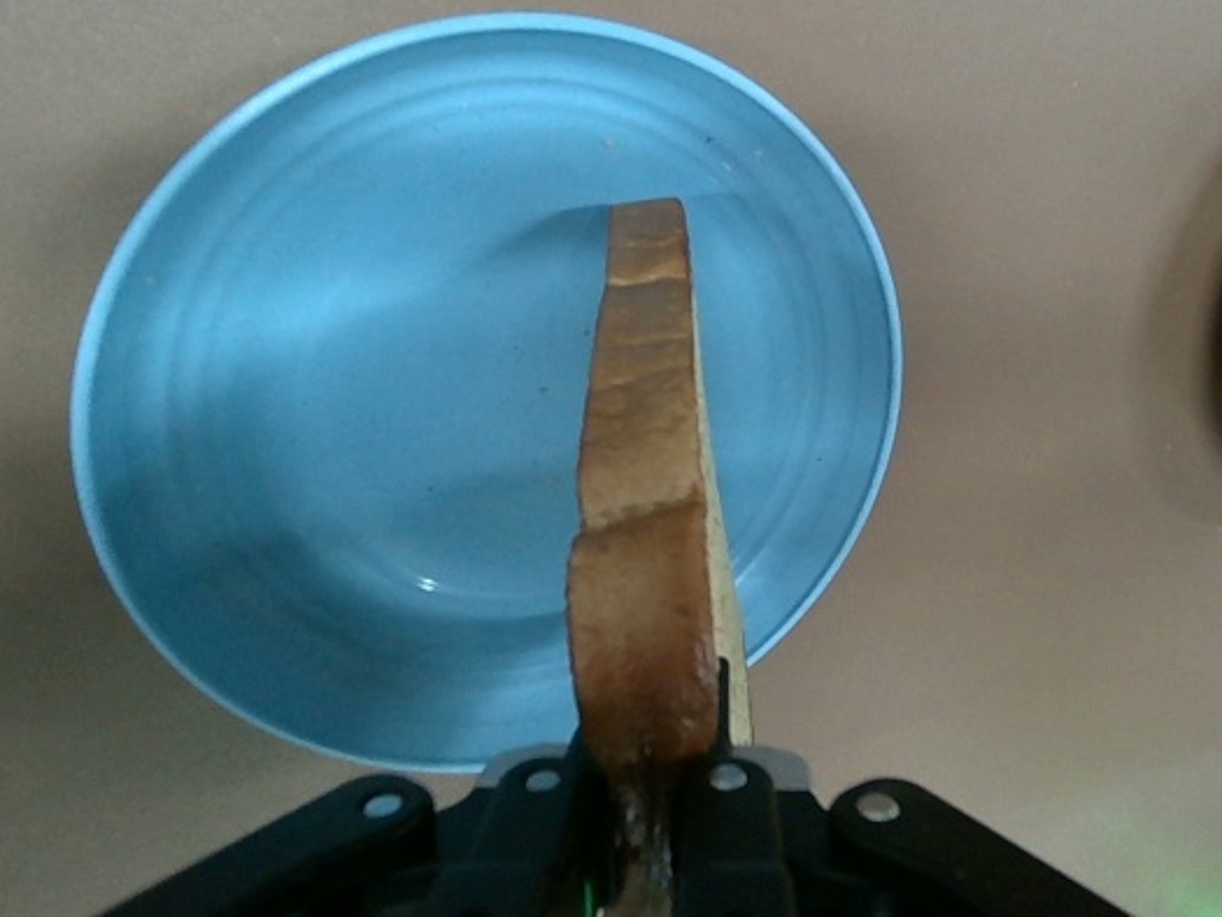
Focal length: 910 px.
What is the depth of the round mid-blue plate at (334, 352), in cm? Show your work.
True size ≈ 19.7 cm
Edges: (95, 544), (868, 218)
Size in pixels = √((868 − 95)² + (544 − 218)²) = 839 px
Depth = focal length × true size / size in pixels = 910 × 19.7 / 839 = 21.4 cm
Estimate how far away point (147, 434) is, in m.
0.199
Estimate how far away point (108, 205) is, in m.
0.197
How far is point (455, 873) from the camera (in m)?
0.092
